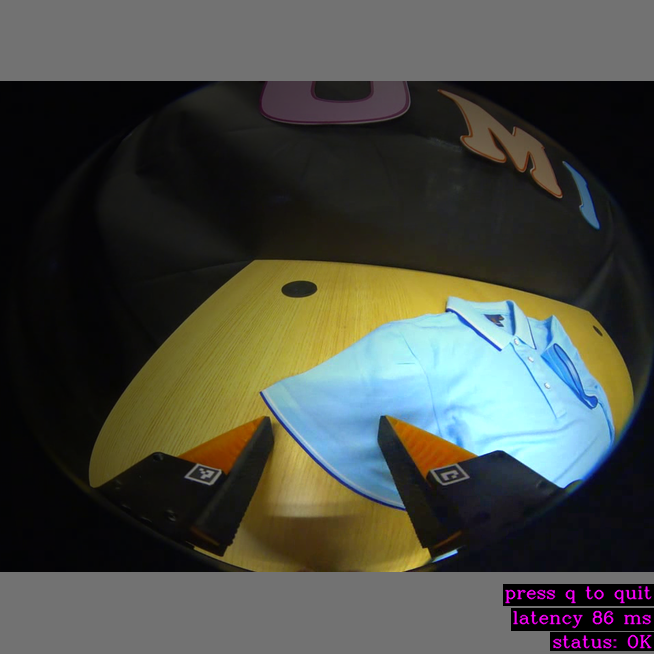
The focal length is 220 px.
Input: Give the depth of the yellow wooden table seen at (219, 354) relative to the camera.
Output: 7.8 in
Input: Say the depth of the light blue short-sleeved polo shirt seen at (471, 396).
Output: 6.2 in
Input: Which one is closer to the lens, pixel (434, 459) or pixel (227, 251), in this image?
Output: pixel (434, 459)
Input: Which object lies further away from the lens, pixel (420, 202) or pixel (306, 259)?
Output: pixel (306, 259)
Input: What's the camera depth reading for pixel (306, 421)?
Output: 5.5 in
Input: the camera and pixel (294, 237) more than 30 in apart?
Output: no
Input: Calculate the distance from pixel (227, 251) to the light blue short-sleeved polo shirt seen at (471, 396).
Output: 18.7 in
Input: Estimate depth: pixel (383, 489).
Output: 3.8 in
